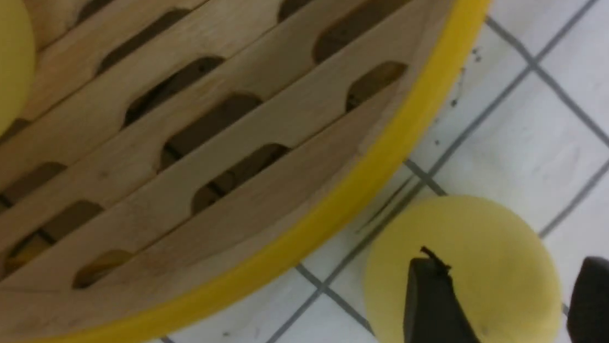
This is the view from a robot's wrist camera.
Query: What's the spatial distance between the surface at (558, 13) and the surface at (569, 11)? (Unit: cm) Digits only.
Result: 0.3
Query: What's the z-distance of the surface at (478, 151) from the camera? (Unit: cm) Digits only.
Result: 15.5
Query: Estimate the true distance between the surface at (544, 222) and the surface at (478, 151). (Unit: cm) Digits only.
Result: 3.1
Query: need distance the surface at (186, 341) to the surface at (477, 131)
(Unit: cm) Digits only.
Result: 11.4
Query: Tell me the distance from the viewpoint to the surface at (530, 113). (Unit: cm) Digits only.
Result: 15.3
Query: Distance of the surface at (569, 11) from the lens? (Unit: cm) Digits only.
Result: 14.9
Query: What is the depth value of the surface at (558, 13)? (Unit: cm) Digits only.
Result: 14.9
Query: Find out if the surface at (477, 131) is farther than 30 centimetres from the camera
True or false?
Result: false
